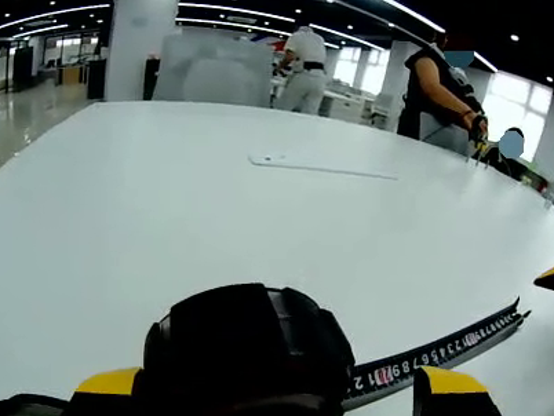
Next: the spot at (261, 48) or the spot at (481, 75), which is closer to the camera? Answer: The spot at (261, 48)
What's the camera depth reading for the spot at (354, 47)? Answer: 581 cm
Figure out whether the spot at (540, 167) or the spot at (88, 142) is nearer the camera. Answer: The spot at (88, 142)
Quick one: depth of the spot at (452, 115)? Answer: 125 cm
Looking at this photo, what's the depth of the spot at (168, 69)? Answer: 94 cm
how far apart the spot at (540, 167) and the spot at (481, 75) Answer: 241 cm
